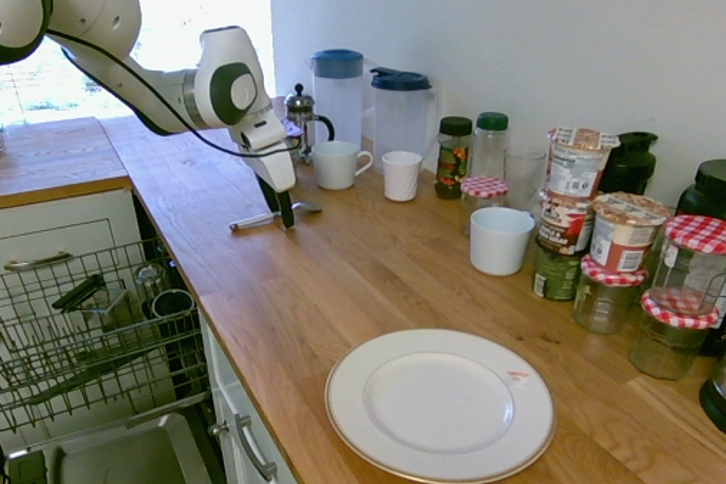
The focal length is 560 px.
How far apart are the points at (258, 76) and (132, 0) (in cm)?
28.9
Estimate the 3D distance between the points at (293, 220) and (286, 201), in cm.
4.5
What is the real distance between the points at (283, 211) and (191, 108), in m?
0.253
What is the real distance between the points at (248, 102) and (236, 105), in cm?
3.3
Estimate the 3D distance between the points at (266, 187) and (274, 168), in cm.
16.1
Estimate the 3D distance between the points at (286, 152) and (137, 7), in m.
0.328
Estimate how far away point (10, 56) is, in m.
0.485
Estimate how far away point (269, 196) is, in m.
1.093
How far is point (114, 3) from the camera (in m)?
0.610
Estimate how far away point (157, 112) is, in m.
0.852
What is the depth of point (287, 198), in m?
1.007
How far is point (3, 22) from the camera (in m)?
0.462
